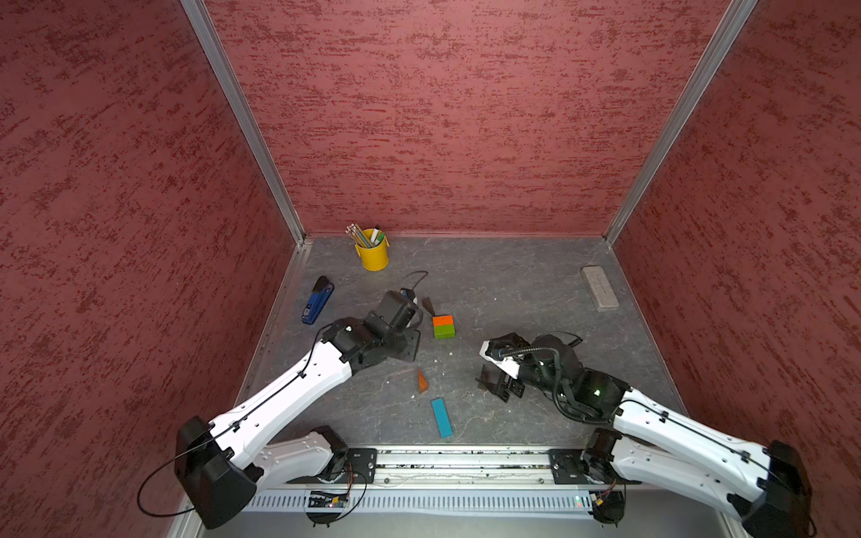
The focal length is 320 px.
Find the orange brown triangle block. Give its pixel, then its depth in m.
(423, 384), 0.851 m
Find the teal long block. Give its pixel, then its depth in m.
(439, 407), 0.834 m
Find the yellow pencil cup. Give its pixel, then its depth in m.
(375, 258), 1.099 m
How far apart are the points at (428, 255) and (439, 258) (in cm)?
4.1
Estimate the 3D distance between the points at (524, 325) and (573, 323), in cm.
15.2
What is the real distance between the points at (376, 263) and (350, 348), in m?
0.64
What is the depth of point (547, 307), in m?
1.04
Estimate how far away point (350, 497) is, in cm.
72.3
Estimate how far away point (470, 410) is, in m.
0.84
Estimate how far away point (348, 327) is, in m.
0.53
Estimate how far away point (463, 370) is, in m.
0.91
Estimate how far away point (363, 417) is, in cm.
82.7
